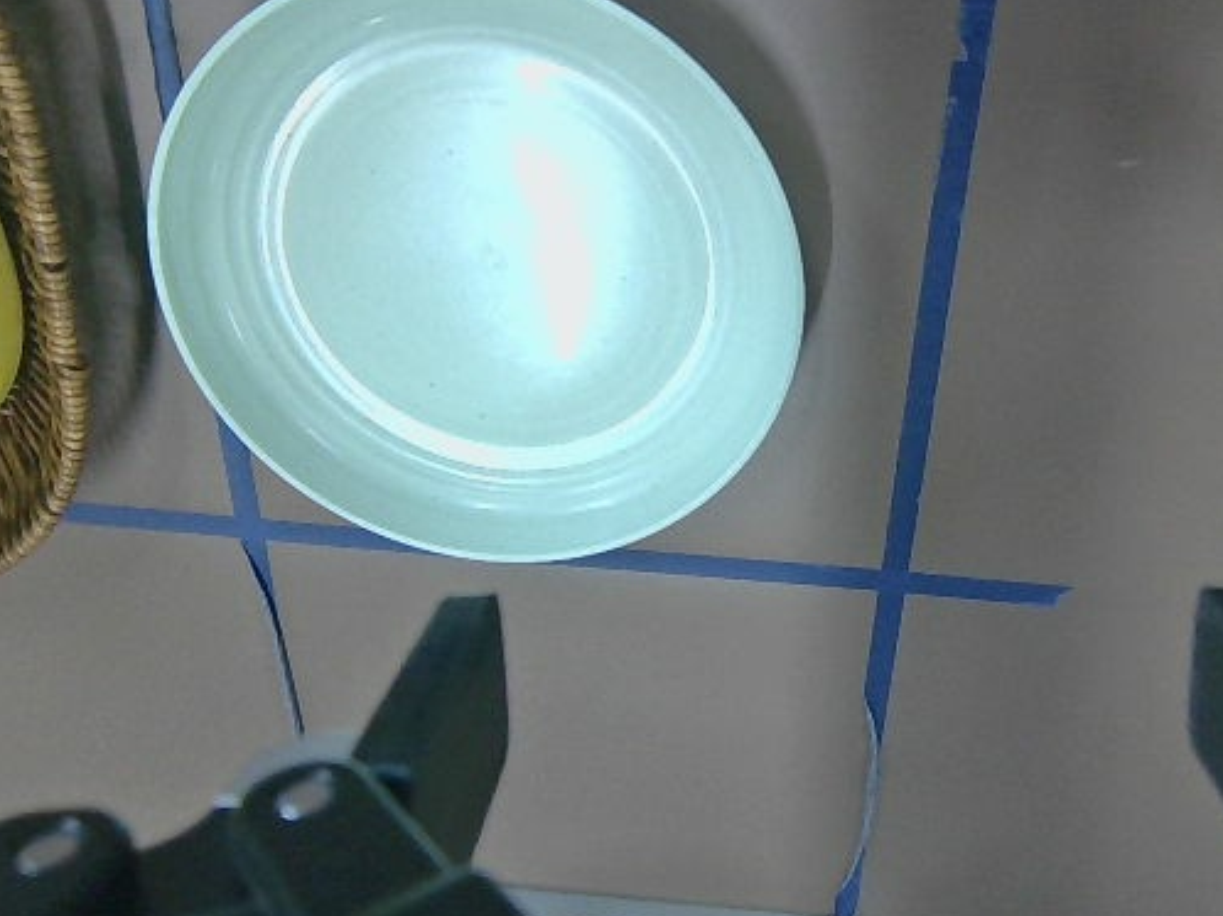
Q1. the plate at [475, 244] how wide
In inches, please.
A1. 7.6 in or so.

